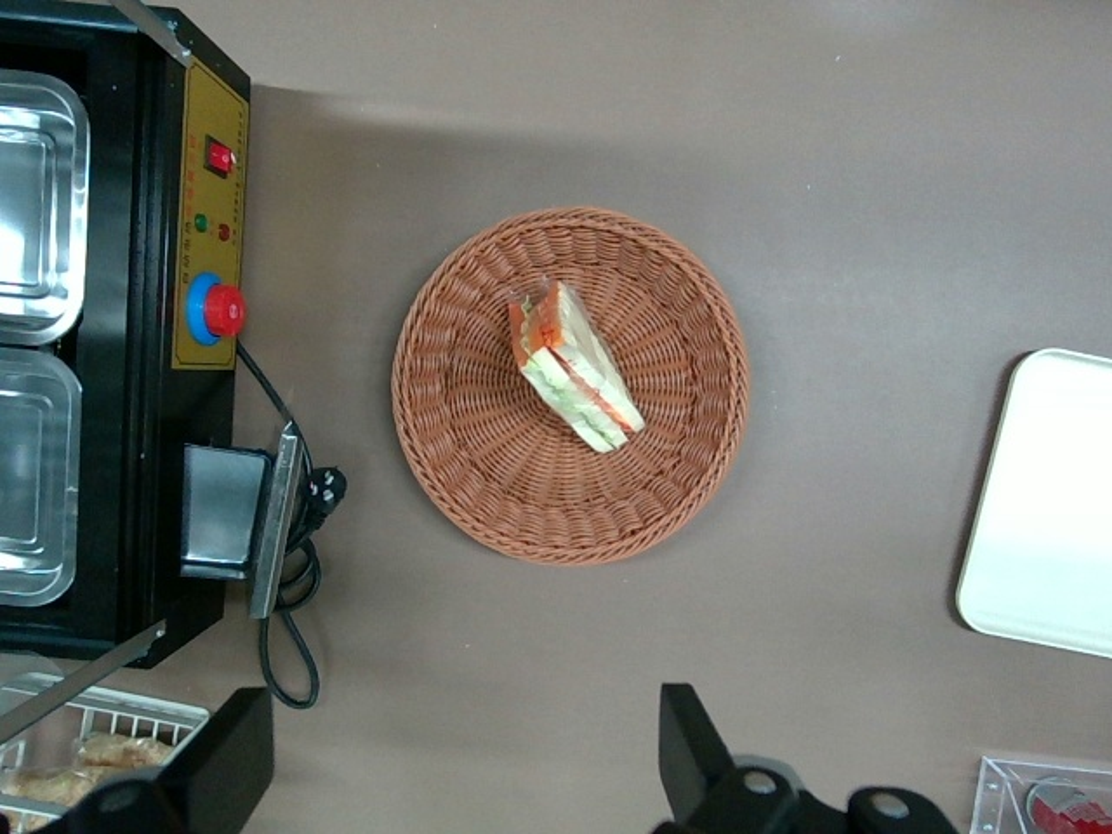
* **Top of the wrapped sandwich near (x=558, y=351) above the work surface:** 5.3 in
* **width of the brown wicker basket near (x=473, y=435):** 11.4 in
